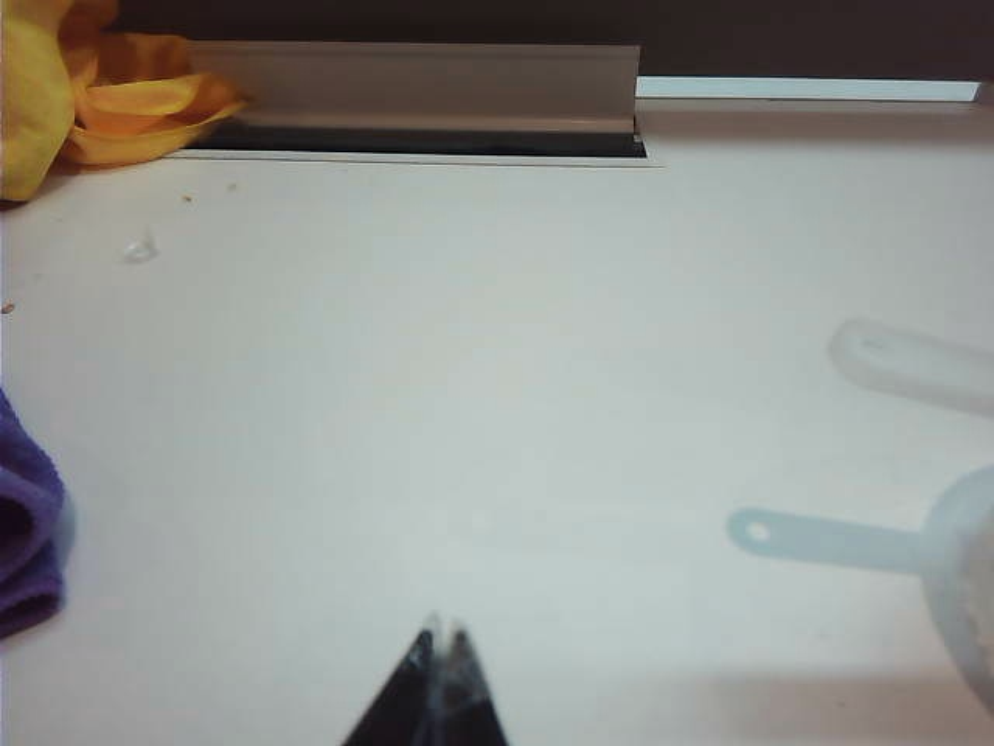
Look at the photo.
**Please say if the purple cloth at (33, 493) is on the left or right of the tool. Use a full sentence.**
The side of the gripper that the purple cloth at (33, 493) is on is the left.

**how far is the purple cloth at (33, 493) in front of gripper along the direction its pointing
Use a full sentence.**
The forward offset of the purple cloth at (33, 493) from the gripper's fingertips along the gripper's axis is 121 millimeters.

